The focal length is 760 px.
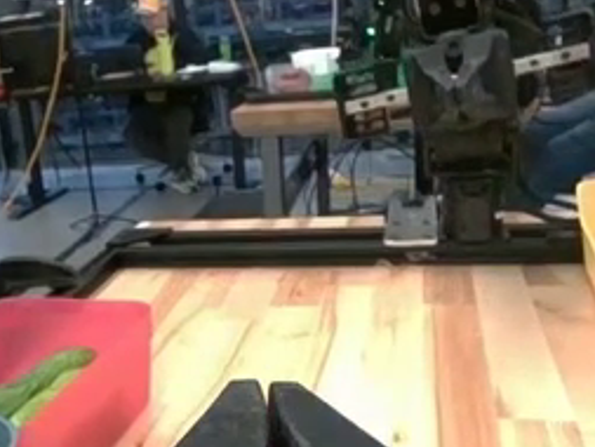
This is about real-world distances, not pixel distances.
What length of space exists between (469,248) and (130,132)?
333.3 cm

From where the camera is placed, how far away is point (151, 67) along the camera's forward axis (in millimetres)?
3598

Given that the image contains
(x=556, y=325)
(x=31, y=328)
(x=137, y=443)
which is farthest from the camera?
(x=556, y=325)

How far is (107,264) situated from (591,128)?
1.599 meters

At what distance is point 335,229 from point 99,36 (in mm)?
3243

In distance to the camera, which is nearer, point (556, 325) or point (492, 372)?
point (492, 372)

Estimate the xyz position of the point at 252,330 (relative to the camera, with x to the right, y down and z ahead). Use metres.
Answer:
(-0.038, 0.088, 0.620)

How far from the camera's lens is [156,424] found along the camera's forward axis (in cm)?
47.8

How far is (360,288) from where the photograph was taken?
2.304 ft

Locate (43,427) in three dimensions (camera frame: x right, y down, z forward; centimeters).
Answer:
(-12.8, 10.2, 36.5)

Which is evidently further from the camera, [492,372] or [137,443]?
[492,372]

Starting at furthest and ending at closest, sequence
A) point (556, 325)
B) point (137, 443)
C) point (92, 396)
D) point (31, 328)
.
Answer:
point (556, 325) → point (31, 328) → point (137, 443) → point (92, 396)

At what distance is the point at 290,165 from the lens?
9.393ft

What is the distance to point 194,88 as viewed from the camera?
3.619 metres

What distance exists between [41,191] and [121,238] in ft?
12.280

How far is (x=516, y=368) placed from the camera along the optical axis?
531 mm

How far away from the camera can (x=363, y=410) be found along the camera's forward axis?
19.10 inches

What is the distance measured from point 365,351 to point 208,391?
123 mm

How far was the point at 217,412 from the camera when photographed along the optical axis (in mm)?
92

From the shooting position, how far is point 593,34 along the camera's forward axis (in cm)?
56.2

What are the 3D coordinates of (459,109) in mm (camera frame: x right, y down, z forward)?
(105, -74, 533)

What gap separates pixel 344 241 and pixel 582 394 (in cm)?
34.7
